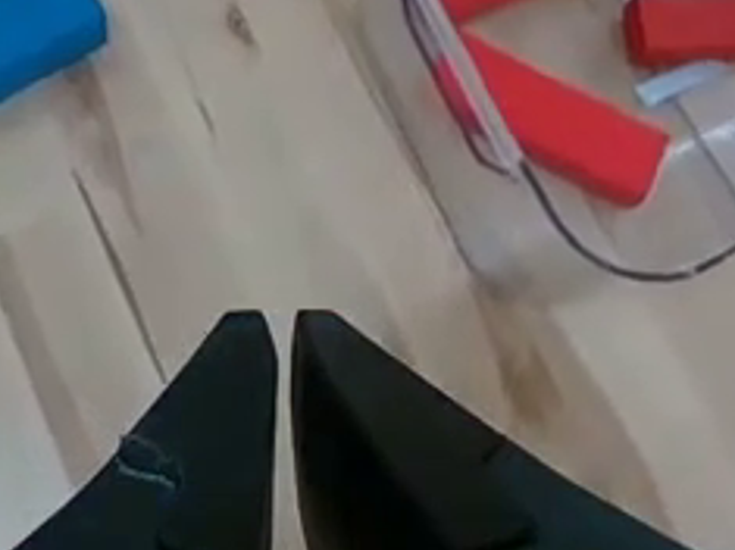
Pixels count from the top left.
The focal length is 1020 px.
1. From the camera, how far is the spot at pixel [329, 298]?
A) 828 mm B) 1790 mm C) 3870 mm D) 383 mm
D
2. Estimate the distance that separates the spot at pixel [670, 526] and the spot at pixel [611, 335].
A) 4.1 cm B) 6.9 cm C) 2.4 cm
B
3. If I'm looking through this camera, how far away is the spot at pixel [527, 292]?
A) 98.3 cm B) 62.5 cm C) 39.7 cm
C
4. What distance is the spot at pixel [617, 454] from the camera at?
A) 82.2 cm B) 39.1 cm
B
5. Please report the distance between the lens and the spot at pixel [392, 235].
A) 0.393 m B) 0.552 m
A
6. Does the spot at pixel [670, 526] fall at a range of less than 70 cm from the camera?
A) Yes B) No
A
